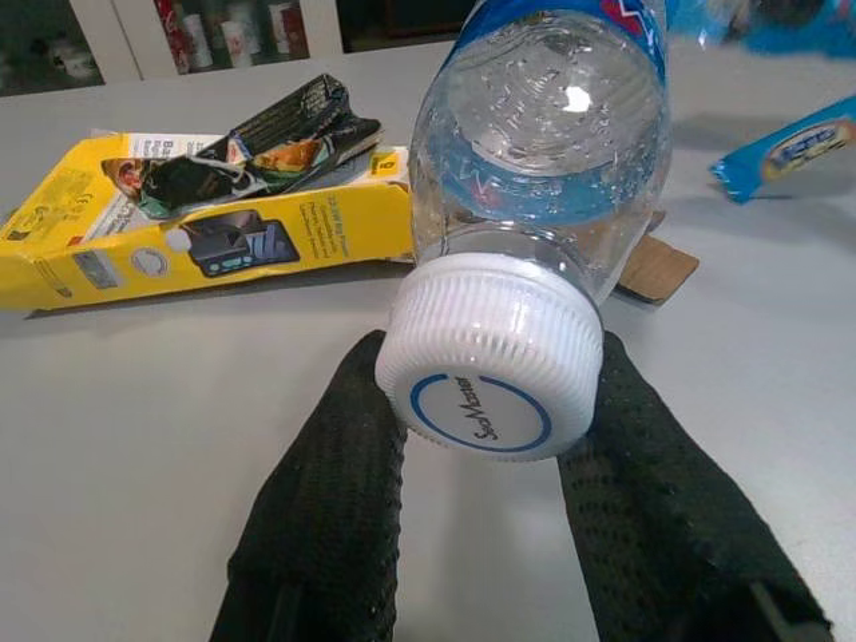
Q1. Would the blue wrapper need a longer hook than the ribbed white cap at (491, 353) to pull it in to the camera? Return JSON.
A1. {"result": "yes"}

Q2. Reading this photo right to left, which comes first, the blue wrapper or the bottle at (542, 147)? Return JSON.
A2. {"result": "the blue wrapper"}

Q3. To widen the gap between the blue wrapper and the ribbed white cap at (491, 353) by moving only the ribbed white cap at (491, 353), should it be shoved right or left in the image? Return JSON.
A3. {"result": "left"}

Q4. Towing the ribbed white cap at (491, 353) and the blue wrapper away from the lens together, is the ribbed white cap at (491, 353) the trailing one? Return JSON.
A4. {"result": "yes"}

